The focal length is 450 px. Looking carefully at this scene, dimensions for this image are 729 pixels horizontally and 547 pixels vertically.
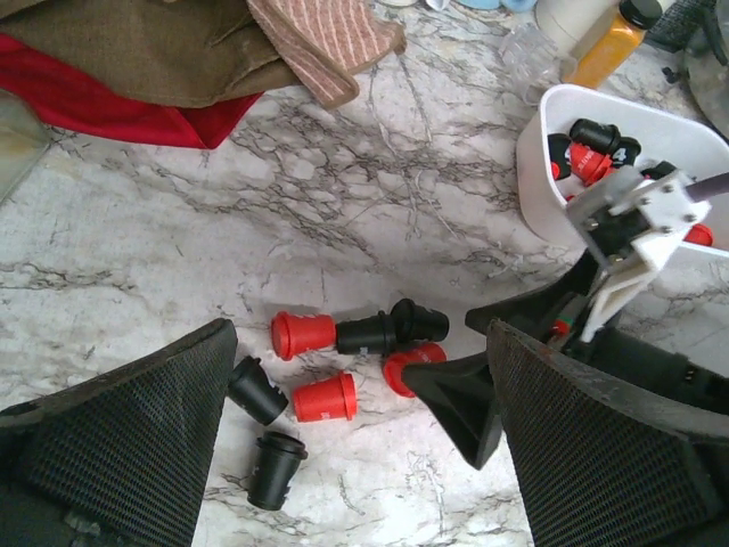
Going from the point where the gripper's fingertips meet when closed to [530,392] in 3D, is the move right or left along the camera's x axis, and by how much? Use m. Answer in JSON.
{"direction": "right", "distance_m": 0.048}

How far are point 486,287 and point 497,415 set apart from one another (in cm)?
18.3

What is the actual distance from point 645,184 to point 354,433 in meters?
0.248

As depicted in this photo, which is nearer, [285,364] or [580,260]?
[580,260]

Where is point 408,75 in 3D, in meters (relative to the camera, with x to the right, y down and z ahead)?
(0.048, -0.215, 0.478)

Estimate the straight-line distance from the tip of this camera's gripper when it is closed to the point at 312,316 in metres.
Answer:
0.186

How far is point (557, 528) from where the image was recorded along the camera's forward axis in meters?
0.097

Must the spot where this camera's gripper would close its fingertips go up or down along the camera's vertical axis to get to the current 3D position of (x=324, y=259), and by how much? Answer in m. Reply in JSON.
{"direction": "up", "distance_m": 0.031}

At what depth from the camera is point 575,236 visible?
421 mm

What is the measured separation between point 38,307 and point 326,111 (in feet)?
0.954

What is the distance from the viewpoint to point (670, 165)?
0.499 metres

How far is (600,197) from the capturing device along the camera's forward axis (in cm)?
19.3

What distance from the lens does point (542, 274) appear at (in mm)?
433

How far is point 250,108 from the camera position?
16.10 inches

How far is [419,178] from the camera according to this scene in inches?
17.07

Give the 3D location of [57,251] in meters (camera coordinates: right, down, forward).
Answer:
(-0.224, -0.017, 0.322)

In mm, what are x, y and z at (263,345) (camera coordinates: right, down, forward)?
(-76, 54, 338)

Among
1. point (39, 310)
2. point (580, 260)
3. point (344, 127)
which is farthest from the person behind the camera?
point (344, 127)

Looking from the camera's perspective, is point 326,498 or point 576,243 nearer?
point 326,498

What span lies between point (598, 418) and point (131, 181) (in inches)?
14.64

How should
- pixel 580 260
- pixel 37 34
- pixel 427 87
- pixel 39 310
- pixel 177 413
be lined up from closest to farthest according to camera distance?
pixel 177 413 < pixel 580 260 < pixel 39 310 < pixel 37 34 < pixel 427 87

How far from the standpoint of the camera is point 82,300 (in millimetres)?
315

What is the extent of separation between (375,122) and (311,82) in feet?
0.275

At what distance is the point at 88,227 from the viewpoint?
1.095 feet

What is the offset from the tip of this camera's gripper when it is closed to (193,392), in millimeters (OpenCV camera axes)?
(-37, 12, -36)

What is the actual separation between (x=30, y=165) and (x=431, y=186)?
1.097ft

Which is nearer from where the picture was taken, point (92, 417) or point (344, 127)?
point (92, 417)
